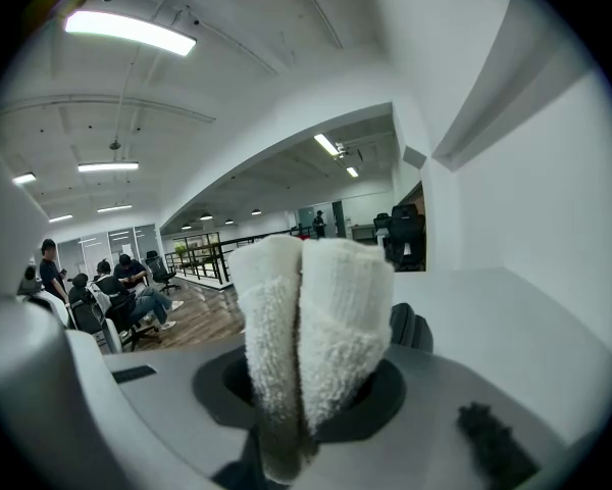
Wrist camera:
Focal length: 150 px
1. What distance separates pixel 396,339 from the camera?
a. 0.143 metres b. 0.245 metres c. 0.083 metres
a
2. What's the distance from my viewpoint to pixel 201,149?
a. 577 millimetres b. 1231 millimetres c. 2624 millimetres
c
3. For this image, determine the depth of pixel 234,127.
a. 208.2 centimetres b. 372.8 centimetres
a
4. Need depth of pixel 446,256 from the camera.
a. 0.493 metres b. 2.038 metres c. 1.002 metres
c
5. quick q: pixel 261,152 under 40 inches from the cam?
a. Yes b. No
b
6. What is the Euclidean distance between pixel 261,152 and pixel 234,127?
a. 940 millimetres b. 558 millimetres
a
